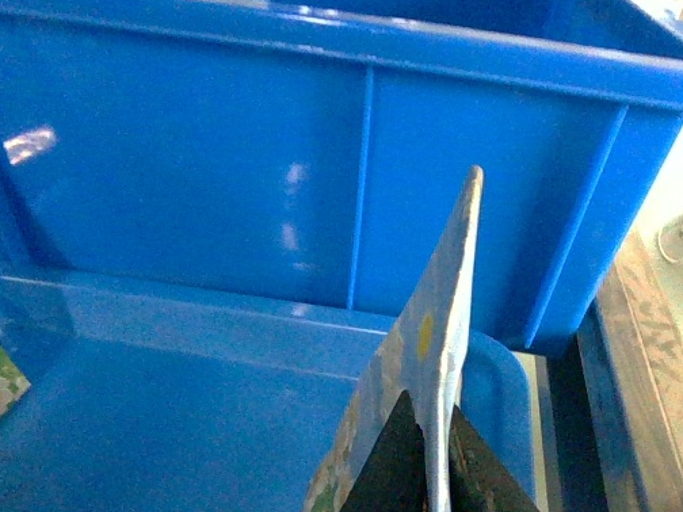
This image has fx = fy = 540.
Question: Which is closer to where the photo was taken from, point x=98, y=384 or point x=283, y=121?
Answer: point x=283, y=121

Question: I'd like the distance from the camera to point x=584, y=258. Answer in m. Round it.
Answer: approx. 0.25 m

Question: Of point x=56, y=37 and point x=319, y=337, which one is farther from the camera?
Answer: point x=319, y=337

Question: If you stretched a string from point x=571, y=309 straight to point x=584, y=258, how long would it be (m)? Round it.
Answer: approx. 0.03 m

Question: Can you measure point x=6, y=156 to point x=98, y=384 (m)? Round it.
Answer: approx. 0.12 m

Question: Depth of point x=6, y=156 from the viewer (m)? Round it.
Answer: approx. 0.27 m

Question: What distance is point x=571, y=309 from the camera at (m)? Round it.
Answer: approx. 0.27 m

